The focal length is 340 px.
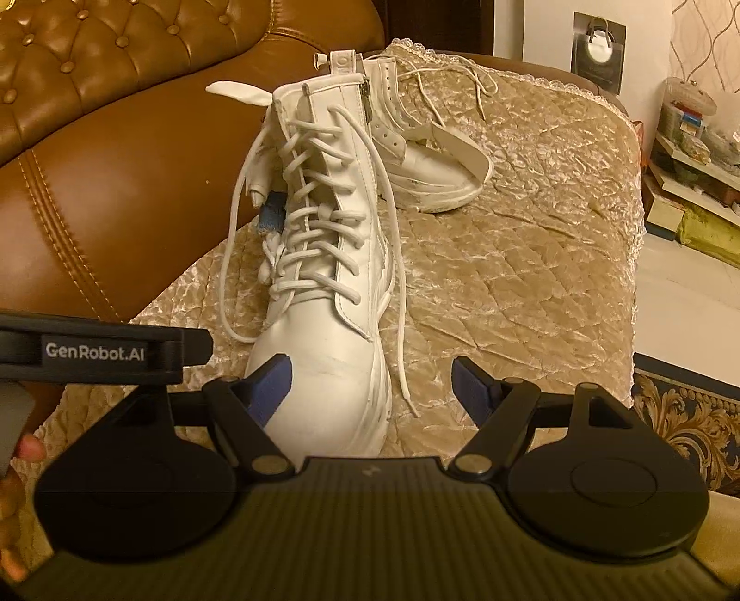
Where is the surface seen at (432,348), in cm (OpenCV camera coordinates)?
(5.1, 5.4, 29.4)

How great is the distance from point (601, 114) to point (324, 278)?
0.556 metres

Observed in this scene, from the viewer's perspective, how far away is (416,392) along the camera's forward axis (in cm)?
26.3

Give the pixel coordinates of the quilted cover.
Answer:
[532, 278]

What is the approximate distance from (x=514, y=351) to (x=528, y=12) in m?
1.528

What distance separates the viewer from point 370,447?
0.660 feet

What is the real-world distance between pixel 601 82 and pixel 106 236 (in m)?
1.708

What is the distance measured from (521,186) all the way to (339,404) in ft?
1.459

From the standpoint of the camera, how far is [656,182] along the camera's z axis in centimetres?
105.6

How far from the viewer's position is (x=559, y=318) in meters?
0.310

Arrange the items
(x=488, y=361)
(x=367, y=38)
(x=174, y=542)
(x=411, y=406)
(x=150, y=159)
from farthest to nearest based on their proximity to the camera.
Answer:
(x=367, y=38), (x=150, y=159), (x=488, y=361), (x=411, y=406), (x=174, y=542)

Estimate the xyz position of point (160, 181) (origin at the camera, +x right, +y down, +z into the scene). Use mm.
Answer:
(-273, -135, 368)

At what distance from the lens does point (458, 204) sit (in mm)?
443

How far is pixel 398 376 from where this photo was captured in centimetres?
27.4

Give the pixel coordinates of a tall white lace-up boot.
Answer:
(324, 370)

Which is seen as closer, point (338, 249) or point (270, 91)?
point (338, 249)

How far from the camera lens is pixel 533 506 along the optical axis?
4.3 cm

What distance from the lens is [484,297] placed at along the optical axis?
335mm

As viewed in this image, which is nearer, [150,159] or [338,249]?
[338,249]
